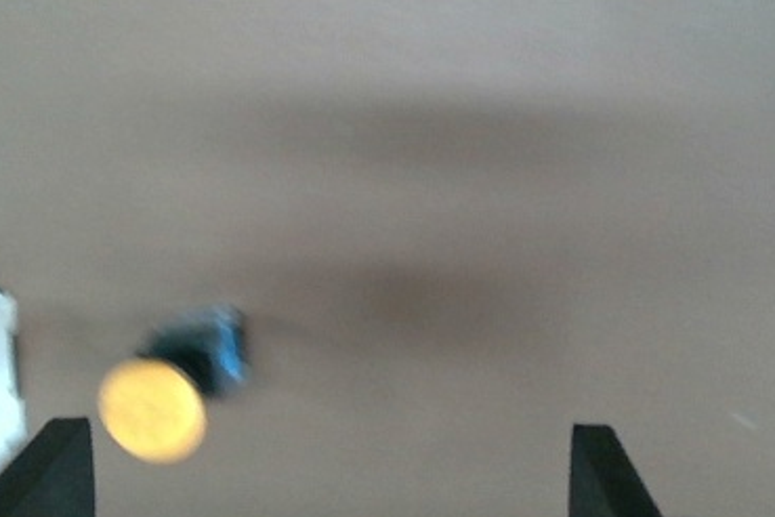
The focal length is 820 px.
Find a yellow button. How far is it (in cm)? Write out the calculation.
Location: (152, 412)
Endpoints: (99, 410), (204, 410)
Size in pixels = 204 - 99 = 105 px
True size ~ 4.1 cm
Distance = focal length * true size / size in pixels = 820 * 4.1 / 105 = 32.0 cm
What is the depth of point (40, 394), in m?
0.400
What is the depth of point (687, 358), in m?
0.371
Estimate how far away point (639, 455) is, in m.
0.379
